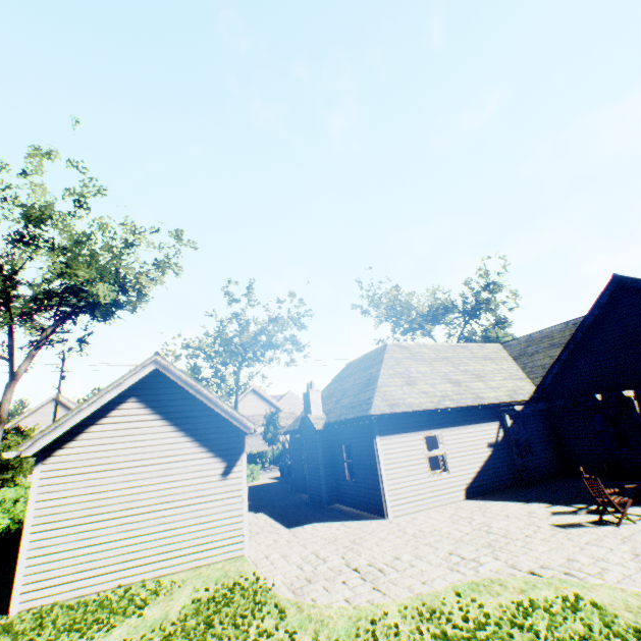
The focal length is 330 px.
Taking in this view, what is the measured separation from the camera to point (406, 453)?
40.5ft

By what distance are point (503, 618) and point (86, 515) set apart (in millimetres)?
9289

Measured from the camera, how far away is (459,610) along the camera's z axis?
5.35 metres

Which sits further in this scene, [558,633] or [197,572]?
[197,572]

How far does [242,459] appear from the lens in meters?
10.1

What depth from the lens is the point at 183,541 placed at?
8813 millimetres

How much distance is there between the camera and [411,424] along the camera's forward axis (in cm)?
1288

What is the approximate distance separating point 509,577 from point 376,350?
1496 centimetres

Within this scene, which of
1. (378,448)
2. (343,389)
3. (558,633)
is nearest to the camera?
(558,633)

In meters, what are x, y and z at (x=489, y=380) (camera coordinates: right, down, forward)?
(8.84, 3.19, 17.06)

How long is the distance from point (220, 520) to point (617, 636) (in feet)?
28.0

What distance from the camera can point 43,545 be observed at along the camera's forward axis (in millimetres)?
7748

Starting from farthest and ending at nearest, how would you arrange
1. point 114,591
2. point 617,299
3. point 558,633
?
point 617,299
point 114,591
point 558,633

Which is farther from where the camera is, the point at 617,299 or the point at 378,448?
the point at 617,299

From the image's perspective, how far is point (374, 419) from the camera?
11880 mm

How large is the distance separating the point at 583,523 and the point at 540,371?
36.0 ft

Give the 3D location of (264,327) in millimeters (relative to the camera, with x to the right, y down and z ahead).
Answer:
(-5051, 730, 29419)

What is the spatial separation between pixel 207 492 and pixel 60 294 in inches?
983

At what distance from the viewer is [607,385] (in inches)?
549

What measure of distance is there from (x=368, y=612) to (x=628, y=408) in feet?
46.2

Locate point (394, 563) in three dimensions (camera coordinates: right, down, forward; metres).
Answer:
(1.71, 5.59, 7.51)

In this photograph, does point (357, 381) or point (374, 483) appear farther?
point (357, 381)

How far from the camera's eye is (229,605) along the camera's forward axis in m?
6.28
